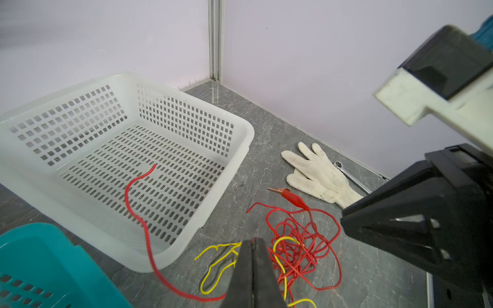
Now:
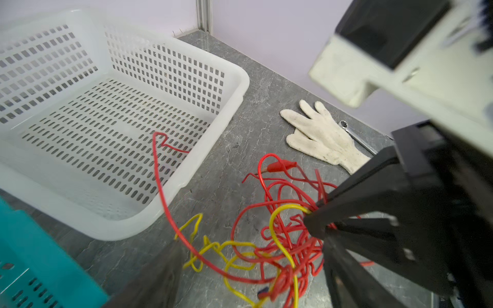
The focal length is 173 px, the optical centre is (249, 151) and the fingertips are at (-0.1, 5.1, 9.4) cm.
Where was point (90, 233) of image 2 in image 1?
[130, 266]
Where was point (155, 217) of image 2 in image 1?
[179, 253]
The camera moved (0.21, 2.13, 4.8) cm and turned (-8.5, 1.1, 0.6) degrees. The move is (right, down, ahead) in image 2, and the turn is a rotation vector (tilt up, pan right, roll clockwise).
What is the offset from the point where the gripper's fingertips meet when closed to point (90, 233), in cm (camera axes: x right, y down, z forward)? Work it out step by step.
In image 1: (130, 266)
Lens distortion: small
Corrected for the turn = (130, 266) rotated by (8.5, -1.1, -0.6) degrees = (136, 234)
Shift in x = 136 - 90 = 46 px
Pixels from centre = 136 - 249 = -113 px
Depth = (focal length * move right - pixels from centre * move ahead) / shift = (173 * 0.21 - (-113) * 4.8) / 46 = (36.33 - (-542.4)) / 46 = 578.73 / 46 = 12.6 cm
Right of the camera: about -11.6 cm
Down from the camera: about 5.6 cm
From the fingertips = (right, down, depth) - fingertips = (-11.6, 5.6, 12.6) - (-0.1, 5.1, 9.4) = (-11.5, 0.5, 3.2) cm
Between the fingers? no
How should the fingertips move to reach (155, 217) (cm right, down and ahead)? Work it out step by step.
In image 1: (179, 253)
Lens distortion: small
Corrected for the turn = (179, 253) rotated by (8.5, -1.1, -0.6) degrees = (181, 222)
Shift in x = 181 - 155 = 26 px
Pixels from centre = 181 - 249 = -68 px
Depth = (focal length * move right - pixels from centre * move ahead) / shift = (173 * 0.21 - (-68) * 4.8) / 26 = (36.33 - (-326.4)) / 26 = 362.73 / 26 = 14.0 cm
Right of the camera: about -7.7 cm
Down from the camera: about 5.0 cm
From the fingertips = (right, down, depth) - fingertips = (-7.7, 5.0, 14.0) - (-0.1, 5.1, 9.4) = (-7.6, -0.1, 4.6) cm
Between the fingers? no
